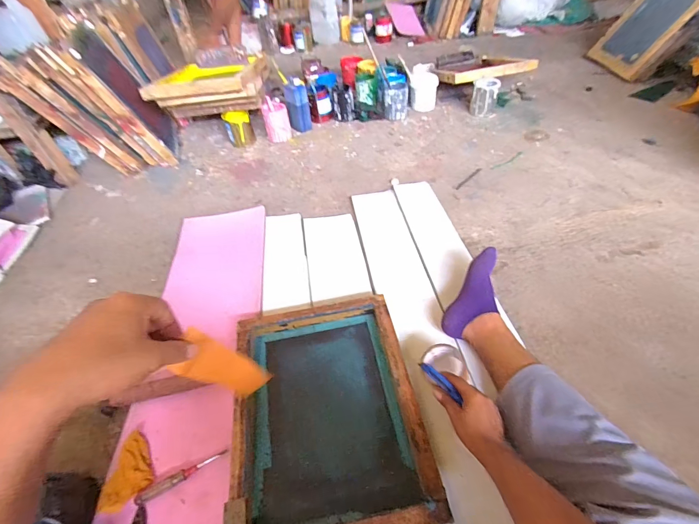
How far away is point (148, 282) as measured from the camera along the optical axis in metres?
0.99

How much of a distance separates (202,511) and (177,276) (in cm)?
56.4

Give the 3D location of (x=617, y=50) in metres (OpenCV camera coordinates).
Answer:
(1.108, -0.874, 1.406)

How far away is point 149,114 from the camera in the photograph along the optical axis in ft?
4.34

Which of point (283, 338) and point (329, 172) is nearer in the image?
point (283, 338)

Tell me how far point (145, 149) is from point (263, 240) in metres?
0.68

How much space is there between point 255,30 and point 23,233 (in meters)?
1.67

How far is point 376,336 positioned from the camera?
0.78 m

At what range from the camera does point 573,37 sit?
5.337 ft

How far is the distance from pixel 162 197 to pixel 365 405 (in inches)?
40.44

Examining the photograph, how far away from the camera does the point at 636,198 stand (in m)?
0.98

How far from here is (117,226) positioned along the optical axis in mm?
1115

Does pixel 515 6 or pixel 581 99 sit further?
pixel 515 6

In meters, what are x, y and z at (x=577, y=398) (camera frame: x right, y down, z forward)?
(0.370, 0.221, 0.551)

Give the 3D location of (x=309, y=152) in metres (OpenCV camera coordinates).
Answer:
(-0.158, -0.431, 1.340)

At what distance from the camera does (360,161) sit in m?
1.30

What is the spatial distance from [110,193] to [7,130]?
34.7cm

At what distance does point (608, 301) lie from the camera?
0.79 m

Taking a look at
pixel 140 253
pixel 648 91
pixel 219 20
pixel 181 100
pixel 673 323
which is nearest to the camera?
pixel 673 323

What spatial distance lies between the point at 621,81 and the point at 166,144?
190.3 centimetres

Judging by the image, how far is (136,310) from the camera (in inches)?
11.95

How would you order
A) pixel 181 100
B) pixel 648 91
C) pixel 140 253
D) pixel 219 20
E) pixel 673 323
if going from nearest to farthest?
1. pixel 673 323
2. pixel 140 253
3. pixel 181 100
4. pixel 648 91
5. pixel 219 20

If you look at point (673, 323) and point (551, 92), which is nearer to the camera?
point (673, 323)
